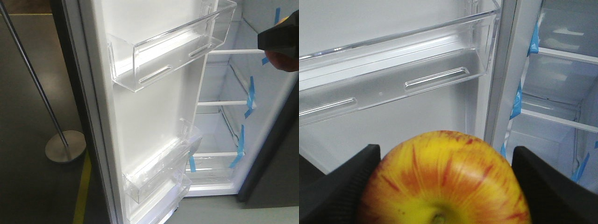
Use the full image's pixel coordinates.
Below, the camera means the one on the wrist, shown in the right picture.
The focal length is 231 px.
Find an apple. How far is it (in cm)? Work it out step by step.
Location: (441, 172)
Edges: (371, 177), (515, 177)
Apparent span = 515 - 371 = 144 px
Actual span ≈ 6.0 cm
Distance = focal length · actual span / apparent span = 231 · 6.0 / 144 = 9.6 cm
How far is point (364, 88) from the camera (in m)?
0.266
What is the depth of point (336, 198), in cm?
7.3
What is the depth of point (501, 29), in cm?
35.6
